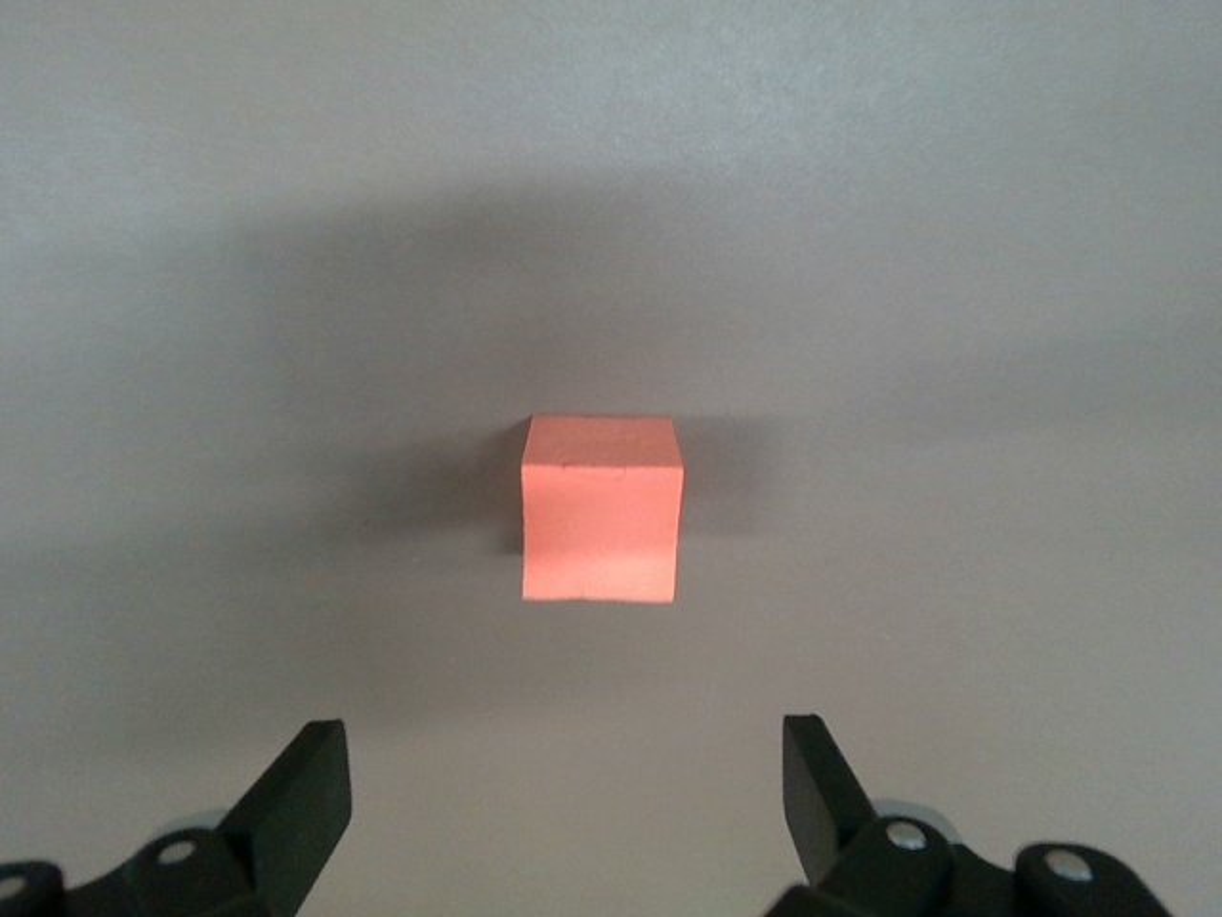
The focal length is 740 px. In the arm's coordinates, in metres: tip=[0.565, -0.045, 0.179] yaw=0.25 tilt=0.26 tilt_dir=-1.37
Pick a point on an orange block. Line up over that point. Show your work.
Orange block: pixel (600, 476)
Going straight down, the gripper lands at: (588, 487)
Gap right in the picture ≈ 0.005 m
Gap up in the picture ≈ 0.005 m
Picture right, in the arm's axes = (cos(yaw), sin(yaw)) = (cos(0.25), sin(0.25)) = (0.969, 0.247)
Picture up, in the arm's axes = (-sin(yaw), cos(yaw)) = (-0.247, 0.969)
Move = gap right × picture right + gap up × picture up = 0.005 × (0.969, 0.247) + 0.005 × (-0.247, 0.969) = (0.004, 0.006) m
Target = tip + move = (0.565, -0.045) + (0.004, 0.006) = (0.569, -0.039) m
Distance to move = √(0.004² + 0.006²) = 0.007 m
Lined up before moving (within 0.02 m)? 0.007 < 0.02, so yes
